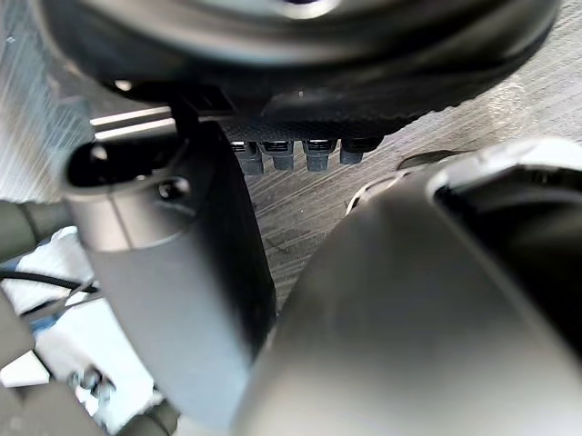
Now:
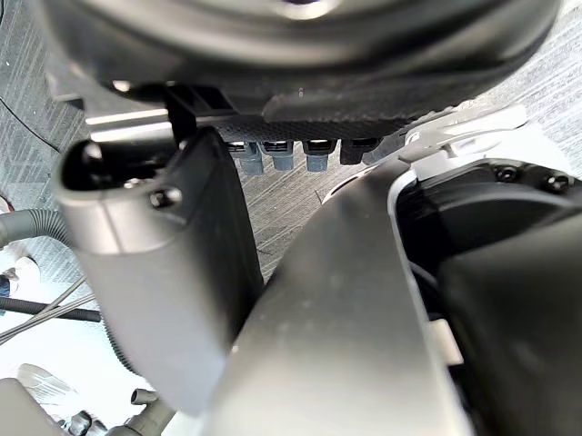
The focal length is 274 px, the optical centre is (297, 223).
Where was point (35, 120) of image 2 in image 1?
hidden
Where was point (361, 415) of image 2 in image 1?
out of view
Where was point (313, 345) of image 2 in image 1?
out of view
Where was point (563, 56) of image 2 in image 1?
out of view
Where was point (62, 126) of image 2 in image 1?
hidden
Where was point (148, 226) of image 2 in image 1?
moved
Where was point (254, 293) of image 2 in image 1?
on the gripper
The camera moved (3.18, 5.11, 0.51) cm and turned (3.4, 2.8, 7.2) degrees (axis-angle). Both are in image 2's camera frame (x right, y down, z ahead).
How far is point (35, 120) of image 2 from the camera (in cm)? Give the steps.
Same point in image 1: hidden, so can't triangulate
Depth ≈ 86.8 cm
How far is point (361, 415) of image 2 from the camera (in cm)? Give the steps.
Same point in image 1: out of view, so can't triangulate
Depth ≈ 4.5 cm
